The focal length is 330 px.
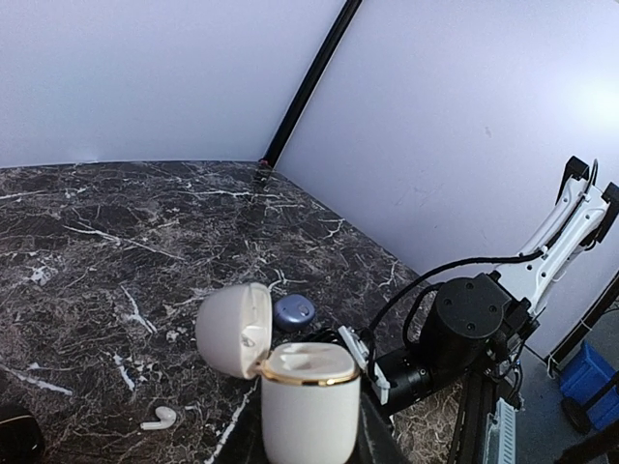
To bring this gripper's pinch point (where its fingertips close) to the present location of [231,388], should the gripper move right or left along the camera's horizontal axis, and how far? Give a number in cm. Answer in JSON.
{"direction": "left", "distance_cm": 7.0}

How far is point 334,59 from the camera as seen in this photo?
34.43 inches

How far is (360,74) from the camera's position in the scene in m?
0.845

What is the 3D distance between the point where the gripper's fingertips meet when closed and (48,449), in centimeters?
21.9

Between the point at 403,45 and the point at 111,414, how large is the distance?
0.956 m

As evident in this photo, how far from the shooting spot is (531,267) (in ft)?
0.971

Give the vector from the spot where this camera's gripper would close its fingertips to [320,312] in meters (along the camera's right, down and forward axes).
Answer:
(0.025, 0.059, 0.372)

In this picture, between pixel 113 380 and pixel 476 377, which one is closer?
pixel 113 380

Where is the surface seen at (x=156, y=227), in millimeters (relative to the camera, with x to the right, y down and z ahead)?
(-209, -8, 447)

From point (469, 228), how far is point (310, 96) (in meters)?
0.584

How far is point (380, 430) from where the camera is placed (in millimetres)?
67

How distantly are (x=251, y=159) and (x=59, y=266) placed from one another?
0.728 metres

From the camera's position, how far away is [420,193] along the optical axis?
817 millimetres

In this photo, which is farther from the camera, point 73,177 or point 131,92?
point 131,92

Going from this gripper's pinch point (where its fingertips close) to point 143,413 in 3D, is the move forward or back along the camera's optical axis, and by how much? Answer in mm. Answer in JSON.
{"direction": "forward", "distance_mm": 133}

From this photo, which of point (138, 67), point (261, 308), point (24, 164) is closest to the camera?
point (261, 308)

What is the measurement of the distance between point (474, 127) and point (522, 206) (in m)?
0.229

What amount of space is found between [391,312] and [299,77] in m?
0.691

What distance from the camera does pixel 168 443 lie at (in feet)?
0.701

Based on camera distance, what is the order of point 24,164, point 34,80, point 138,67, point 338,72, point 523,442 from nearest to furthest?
point 34,80 < point 523,442 < point 24,164 < point 138,67 < point 338,72

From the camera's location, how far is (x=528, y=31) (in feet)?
1.931

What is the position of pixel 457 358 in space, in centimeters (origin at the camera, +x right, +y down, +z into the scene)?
(12.6, 10.0, 23.4)

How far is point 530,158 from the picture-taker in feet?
2.152

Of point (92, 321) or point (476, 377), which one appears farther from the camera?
point (476, 377)

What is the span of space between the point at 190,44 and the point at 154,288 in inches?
18.66

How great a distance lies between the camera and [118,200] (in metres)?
0.453

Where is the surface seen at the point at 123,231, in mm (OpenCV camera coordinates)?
(-239, -3, 401)
